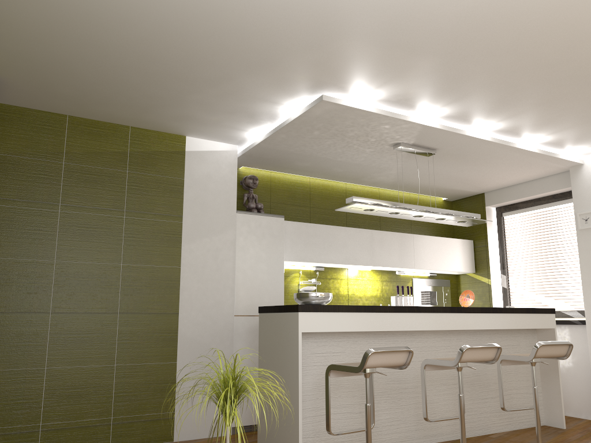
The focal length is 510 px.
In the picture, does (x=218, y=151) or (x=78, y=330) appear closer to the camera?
(x=78, y=330)

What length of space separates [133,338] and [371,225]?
327 centimetres

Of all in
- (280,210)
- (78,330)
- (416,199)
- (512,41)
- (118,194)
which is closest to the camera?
(512,41)

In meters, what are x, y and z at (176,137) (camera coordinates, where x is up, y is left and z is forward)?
(0.79, 1.12, 4.84)

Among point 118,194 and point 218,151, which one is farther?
point 218,151

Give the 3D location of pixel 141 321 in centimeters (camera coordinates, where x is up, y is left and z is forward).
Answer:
(-86, 132, 441)

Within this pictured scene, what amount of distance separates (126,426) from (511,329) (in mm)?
3659

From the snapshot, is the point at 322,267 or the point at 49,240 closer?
the point at 49,240

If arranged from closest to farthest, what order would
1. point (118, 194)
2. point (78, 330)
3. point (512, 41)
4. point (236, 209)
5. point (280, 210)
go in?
point (512, 41) → point (78, 330) → point (118, 194) → point (236, 209) → point (280, 210)

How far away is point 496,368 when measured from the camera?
4.84 meters

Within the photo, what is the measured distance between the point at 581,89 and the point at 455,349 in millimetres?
2398

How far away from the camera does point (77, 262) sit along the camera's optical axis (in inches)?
167

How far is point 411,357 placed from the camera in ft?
10.9

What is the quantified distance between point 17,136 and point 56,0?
1.73 meters

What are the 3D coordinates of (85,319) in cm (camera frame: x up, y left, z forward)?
(-80, 172, 419)

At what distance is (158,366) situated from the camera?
4414 millimetres

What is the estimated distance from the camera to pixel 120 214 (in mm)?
4464

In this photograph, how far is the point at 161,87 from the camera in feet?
12.7

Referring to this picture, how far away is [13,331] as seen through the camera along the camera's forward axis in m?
3.92

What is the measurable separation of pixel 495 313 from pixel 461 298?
619mm

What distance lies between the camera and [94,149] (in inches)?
175

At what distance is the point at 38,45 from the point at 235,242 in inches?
94.5

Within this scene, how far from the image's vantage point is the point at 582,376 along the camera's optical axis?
5420 mm
